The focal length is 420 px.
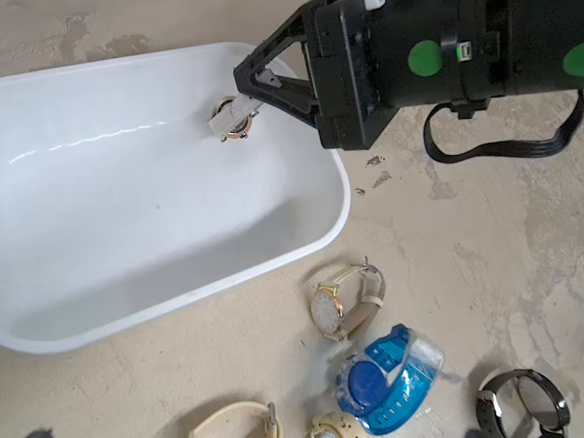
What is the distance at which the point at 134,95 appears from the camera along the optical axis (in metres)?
0.30

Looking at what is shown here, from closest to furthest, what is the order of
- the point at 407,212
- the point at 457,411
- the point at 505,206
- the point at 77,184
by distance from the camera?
1. the point at 77,184
2. the point at 457,411
3. the point at 407,212
4. the point at 505,206

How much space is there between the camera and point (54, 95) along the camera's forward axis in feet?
0.87

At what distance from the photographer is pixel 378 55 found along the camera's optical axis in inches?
8.12

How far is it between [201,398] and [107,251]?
4.44 inches

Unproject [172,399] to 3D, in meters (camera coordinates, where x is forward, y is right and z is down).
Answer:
(0.269, -0.078, 0.108)

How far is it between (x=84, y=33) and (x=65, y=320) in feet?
0.74

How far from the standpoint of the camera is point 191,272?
0.30 meters

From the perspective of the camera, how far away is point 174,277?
0.29m

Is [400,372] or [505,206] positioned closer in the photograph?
[400,372]

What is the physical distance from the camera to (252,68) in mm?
264

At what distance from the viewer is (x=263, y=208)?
0.34 metres

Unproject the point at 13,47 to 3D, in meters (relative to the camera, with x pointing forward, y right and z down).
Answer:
(0.318, -0.223, -0.128)

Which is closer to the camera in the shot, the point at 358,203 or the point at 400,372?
the point at 400,372

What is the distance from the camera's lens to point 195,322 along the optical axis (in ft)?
0.95

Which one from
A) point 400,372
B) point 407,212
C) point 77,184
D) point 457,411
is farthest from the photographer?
point 407,212

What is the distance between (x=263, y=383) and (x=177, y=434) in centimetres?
6.3

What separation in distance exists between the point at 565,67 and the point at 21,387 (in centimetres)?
31.5

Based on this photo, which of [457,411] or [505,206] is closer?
[457,411]

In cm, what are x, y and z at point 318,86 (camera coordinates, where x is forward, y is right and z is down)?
(22.4, 1.2, -6.6)

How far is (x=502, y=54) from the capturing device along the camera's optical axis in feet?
0.60

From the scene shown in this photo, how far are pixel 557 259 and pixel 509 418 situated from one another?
0.16 metres

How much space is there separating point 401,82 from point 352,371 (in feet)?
0.61
